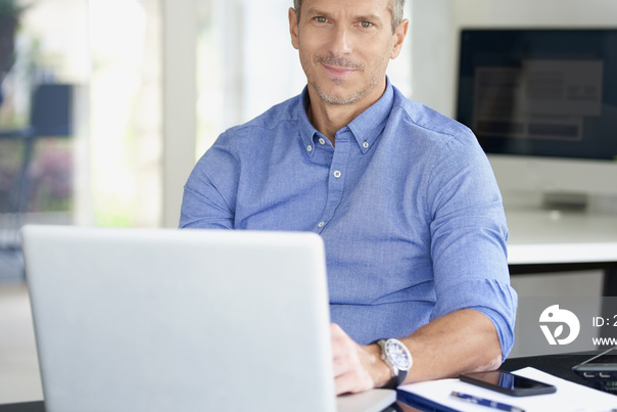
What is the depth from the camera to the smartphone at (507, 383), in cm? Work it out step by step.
Edge pixels: (459, 376), (556, 389)
True span across the line of sight ≈ 10.7 cm
Apparent span = √((556 − 459)² + (389 − 376)²) = 98 px
Focal length ≈ 1390 px
Distance from the camera = focal length × true span / apparent span = 1390 × 10.7 / 98 = 151.8 cm
